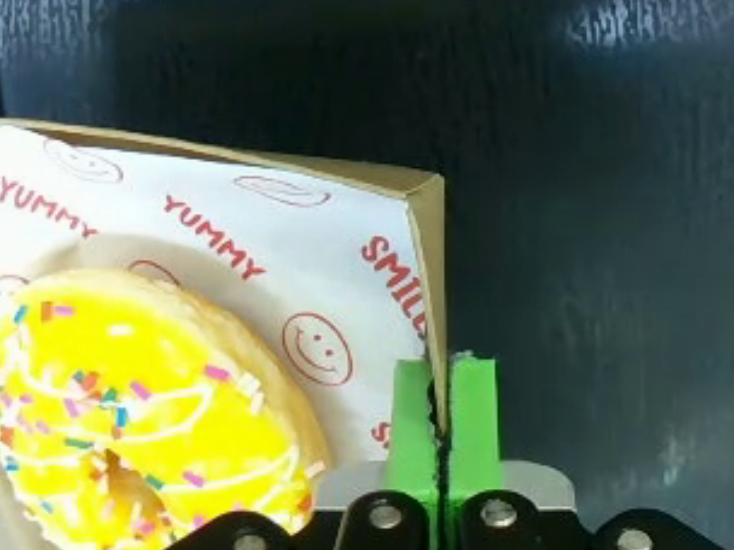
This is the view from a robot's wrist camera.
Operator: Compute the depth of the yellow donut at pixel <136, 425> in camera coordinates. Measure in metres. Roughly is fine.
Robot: 0.17 m
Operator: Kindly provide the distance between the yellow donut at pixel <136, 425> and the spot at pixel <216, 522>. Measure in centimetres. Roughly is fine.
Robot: 7 cm
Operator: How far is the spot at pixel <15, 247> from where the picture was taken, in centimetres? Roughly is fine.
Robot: 17 cm
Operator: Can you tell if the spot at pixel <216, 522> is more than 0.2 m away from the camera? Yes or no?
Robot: no
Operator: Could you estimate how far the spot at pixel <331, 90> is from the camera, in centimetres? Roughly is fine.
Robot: 23 cm
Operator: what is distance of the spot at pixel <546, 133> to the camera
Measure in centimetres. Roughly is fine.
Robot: 23 cm
